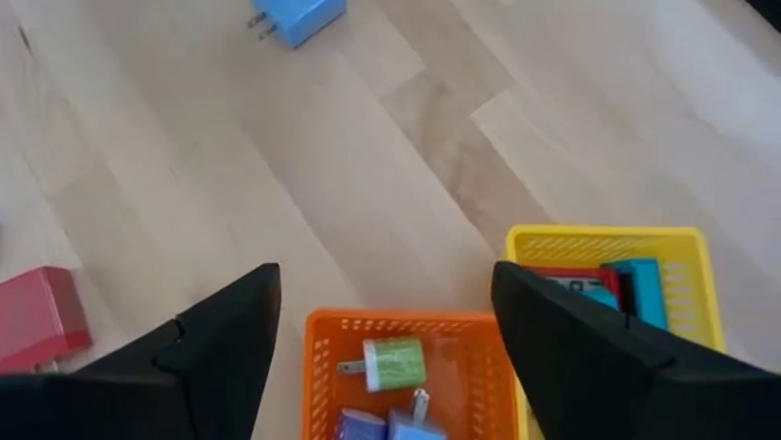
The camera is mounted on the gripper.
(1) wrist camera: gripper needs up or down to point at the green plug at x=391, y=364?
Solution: It has to go down to point at the green plug at x=391, y=364.
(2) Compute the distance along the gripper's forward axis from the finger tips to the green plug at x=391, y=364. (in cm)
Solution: Roughly 10.7 cm ahead of the tips.
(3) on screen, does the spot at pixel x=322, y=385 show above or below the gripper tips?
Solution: In the camera image, the spot at pixel x=322, y=385 is below the gripper tips.
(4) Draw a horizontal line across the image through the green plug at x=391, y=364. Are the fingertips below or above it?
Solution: The fingertips appear above the green plug at x=391, y=364 in the image.
